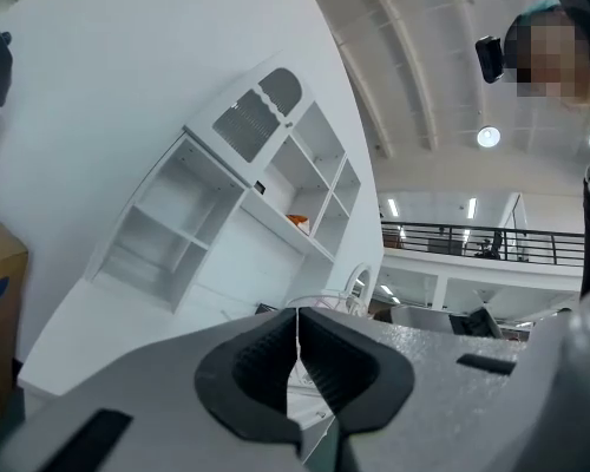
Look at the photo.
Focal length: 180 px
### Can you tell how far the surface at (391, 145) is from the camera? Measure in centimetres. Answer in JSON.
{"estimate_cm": 490.5}

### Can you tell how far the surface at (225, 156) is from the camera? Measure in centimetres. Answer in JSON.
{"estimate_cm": 52.1}

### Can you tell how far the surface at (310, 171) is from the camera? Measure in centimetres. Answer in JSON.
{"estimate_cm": 89.1}

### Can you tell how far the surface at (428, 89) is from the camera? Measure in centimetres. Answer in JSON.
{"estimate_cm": 288.5}

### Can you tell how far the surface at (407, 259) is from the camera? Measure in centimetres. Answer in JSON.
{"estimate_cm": 369.3}

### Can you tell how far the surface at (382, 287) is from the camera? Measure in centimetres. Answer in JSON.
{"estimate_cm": 523.2}

